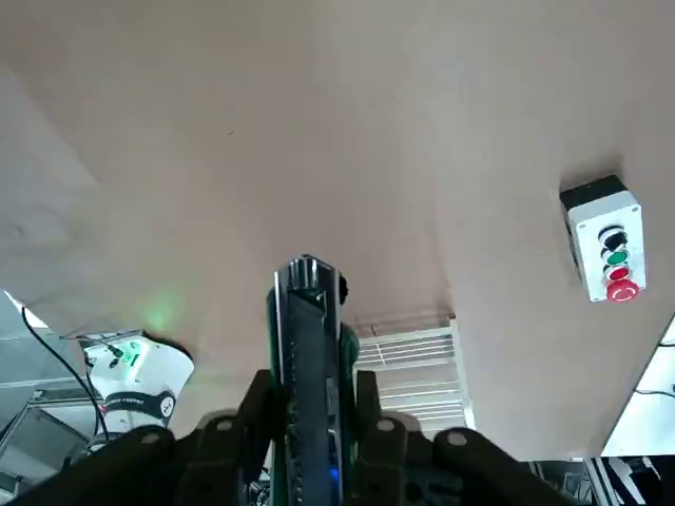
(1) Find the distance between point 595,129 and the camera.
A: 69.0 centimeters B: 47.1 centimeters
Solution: B: 47.1 centimeters
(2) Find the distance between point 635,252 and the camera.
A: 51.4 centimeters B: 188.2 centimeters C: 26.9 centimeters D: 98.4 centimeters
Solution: A: 51.4 centimeters
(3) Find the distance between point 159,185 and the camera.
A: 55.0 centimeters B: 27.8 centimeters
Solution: A: 55.0 centimeters
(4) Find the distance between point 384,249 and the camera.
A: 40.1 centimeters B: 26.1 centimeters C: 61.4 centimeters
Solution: C: 61.4 centimeters
